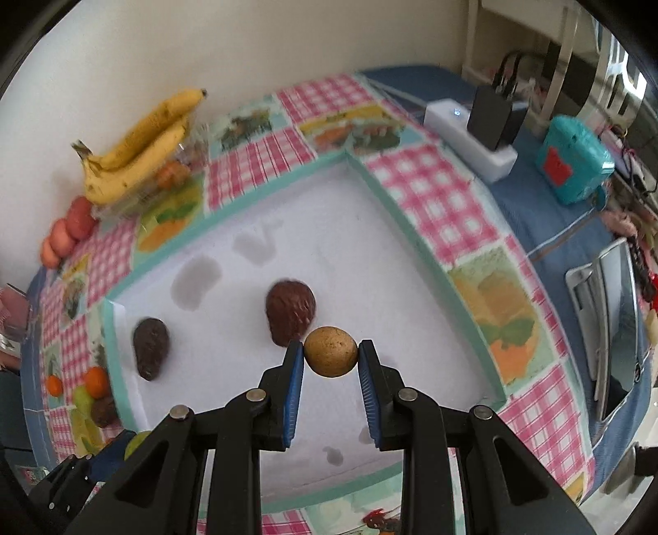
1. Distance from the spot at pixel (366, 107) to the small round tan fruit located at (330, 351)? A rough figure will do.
approx. 30 cm
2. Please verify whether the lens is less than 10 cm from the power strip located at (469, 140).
no
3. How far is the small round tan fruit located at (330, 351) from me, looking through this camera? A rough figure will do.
approx. 11 cm
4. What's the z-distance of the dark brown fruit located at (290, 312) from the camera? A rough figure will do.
approx. 15 cm
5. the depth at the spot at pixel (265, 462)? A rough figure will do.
approx. 15 cm
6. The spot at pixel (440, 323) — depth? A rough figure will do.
approx. 16 cm
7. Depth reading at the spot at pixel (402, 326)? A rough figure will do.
approx. 17 cm
